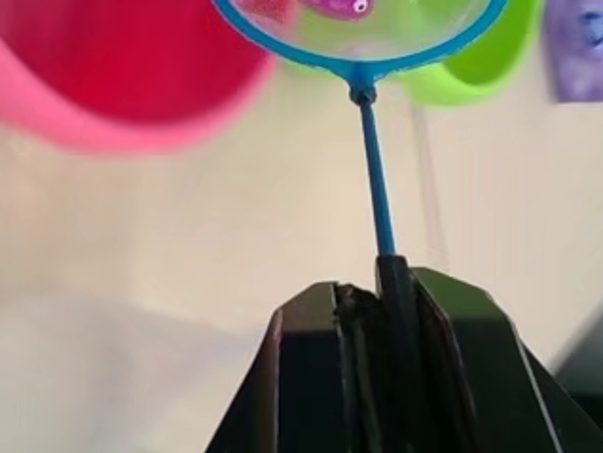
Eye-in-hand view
What distance is the point at [461, 91] from the camera at?

0.318 m.

Estimate the distance between the camera and the point at [122, 19].

0.248 m.

Which of the point at [289, 46] and the point at [463, 383] is at the front, depth-wise?

The point at [463, 383].

Is the camera closer to the point at [363, 340] than to the point at [243, 95]? Return a boolean.

True

